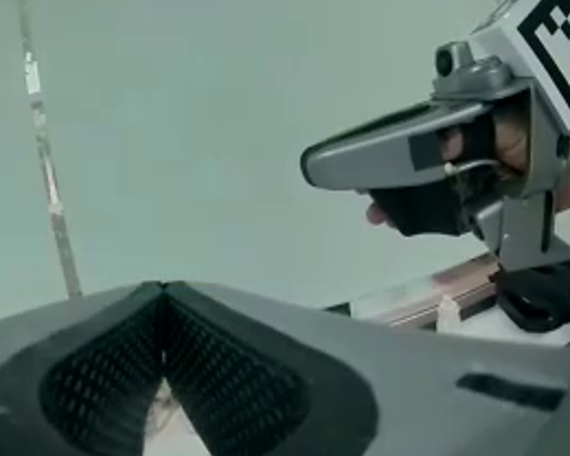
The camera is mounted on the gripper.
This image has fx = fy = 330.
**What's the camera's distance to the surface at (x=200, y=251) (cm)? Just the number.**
105.0

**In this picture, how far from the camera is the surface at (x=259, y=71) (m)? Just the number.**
0.971

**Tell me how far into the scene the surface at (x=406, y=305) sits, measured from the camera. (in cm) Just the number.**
155.4

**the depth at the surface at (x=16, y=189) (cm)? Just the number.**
86.7

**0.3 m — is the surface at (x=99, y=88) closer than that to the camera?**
no

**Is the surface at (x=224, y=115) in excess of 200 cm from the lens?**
no

